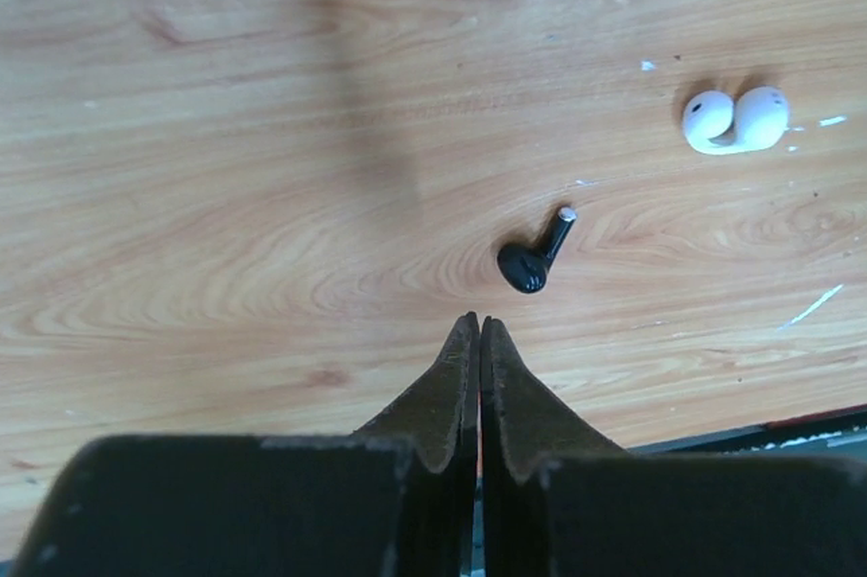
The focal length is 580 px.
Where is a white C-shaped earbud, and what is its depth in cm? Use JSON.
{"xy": [758, 121], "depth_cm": 15.9}
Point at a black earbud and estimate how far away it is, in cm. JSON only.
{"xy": [524, 262], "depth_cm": 19.3}
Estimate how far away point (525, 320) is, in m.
0.226
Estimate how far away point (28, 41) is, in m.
0.123
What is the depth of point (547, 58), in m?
0.148
